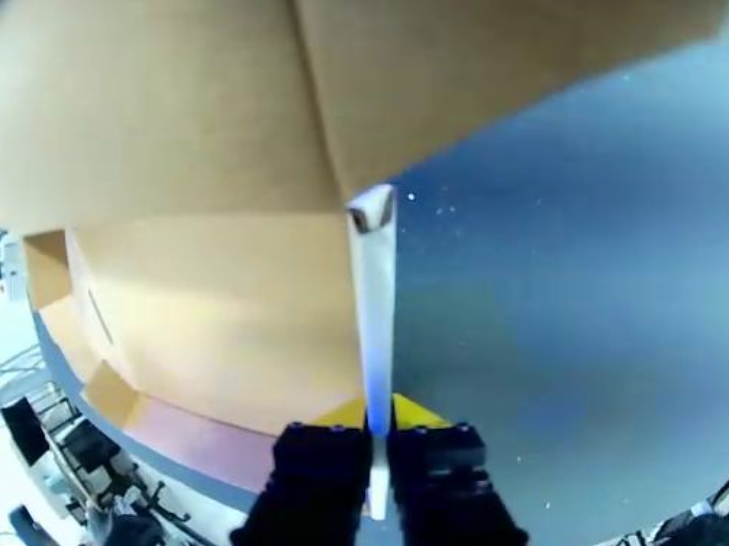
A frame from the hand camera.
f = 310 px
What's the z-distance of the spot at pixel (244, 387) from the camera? 5.4 in.
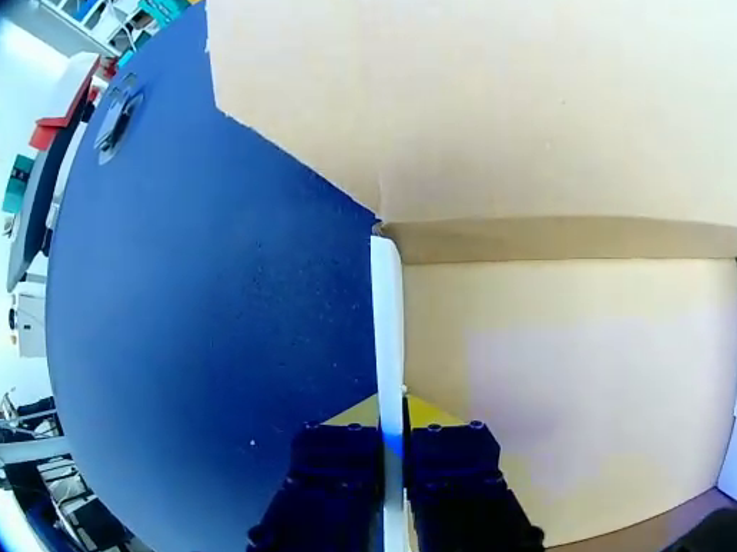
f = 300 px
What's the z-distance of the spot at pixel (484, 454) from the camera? 2.5 in.
